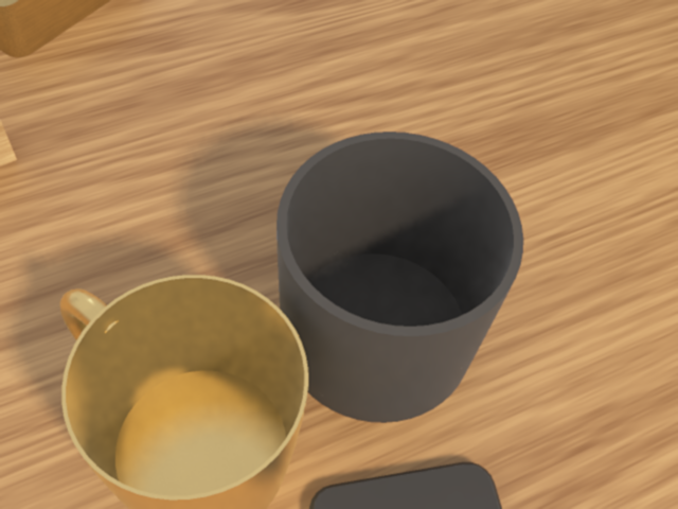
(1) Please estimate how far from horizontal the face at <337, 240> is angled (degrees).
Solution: 88
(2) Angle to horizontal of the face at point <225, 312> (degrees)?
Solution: 86
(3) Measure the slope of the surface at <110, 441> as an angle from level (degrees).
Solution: 84
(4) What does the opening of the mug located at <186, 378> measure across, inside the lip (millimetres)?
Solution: 75
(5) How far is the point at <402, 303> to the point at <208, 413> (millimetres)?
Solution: 97
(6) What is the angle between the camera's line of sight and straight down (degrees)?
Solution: 33
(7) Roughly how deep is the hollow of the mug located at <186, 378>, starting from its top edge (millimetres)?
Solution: 64
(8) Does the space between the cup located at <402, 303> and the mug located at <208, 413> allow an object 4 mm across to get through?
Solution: Yes.
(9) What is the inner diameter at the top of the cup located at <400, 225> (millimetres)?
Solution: 80
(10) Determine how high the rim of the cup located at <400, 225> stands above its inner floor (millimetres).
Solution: 77
